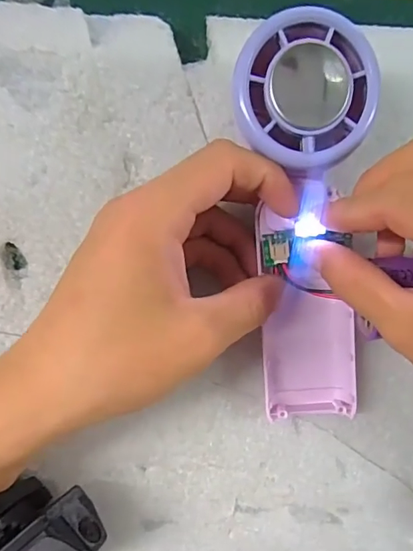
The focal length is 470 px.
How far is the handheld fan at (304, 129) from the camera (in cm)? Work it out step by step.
Edge pixels: (306, 6), (306, 413)
Actual span: about 17.5 cm
Apparent span = 413 - 6 = 407 px
Depth = focal length * actual span / apparent span = 470 * 17.5 / 407 = 20.2 cm
